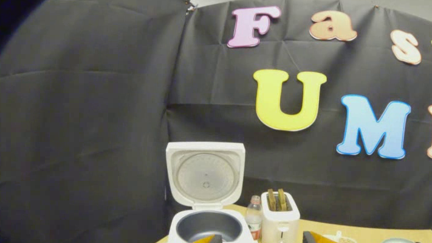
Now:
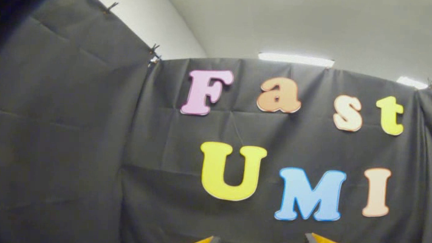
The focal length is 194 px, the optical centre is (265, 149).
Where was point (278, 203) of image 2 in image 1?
[341, 134]
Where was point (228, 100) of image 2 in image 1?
[277, 31]
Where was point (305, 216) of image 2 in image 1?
[369, 151]
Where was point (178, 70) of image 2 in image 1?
[220, 12]
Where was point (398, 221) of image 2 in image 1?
out of view
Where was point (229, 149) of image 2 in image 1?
[285, 75]
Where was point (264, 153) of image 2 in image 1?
[323, 78]
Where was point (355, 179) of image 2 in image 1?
[419, 114]
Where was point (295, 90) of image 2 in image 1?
[348, 21]
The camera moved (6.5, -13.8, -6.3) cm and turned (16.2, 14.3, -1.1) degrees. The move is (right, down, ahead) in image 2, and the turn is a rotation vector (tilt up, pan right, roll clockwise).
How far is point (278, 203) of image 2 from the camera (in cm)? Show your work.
Same point in image 1: (341, 134)
Lens distortion: too large to triangulate
Depth ≈ 99.3 cm
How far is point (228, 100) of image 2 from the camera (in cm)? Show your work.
Same point in image 1: (277, 31)
Lens distortion: too large to triangulate
Depth ≈ 112.1 cm
